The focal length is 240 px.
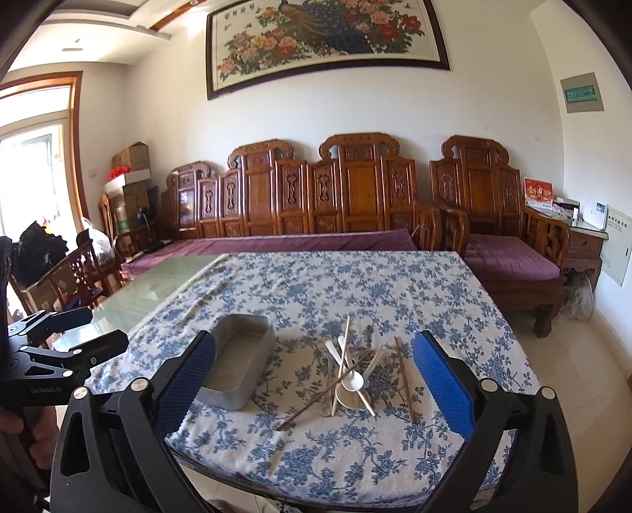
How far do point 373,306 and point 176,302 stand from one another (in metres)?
0.60

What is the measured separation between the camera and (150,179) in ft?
6.24

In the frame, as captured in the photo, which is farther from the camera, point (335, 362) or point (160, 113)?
point (160, 113)

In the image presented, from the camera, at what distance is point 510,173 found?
3.821ft

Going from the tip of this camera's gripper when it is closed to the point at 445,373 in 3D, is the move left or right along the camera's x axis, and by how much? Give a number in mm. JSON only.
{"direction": "right", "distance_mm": 53}

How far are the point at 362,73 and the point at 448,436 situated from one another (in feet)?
6.01

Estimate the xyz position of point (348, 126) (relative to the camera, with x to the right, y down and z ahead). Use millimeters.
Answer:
(229, -926, 1413)

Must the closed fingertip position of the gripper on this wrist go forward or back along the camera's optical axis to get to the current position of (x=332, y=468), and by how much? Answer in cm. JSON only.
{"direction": "forward", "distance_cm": 11.2}

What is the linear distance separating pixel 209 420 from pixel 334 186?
1.46 meters

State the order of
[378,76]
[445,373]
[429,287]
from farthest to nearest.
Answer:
[378,76], [429,287], [445,373]

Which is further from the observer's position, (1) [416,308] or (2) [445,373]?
(1) [416,308]

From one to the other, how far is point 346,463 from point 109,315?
2.850 ft

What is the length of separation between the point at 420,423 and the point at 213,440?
319 mm

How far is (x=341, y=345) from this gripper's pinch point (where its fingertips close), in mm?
318

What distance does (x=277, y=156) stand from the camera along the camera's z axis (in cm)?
155.9

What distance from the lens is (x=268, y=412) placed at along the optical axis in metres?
0.34

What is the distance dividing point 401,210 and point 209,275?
117.2cm

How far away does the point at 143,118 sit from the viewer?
1652 mm

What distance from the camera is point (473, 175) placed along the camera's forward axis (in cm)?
125.7

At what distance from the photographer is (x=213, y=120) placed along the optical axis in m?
1.57

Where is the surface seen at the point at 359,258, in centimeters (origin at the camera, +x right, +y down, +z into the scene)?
(16.2, -2.8, 86.5)

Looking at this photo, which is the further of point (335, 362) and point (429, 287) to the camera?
point (429, 287)

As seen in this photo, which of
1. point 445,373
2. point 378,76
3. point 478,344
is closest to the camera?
point 445,373

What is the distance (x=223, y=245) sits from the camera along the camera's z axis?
158.4cm

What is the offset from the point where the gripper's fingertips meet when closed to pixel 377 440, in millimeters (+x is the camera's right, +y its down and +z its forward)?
(89, 212, 145)

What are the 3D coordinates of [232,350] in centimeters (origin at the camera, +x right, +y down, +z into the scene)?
(-17.7, 18.1, 48.4)

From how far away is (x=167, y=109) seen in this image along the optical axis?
5.203 ft
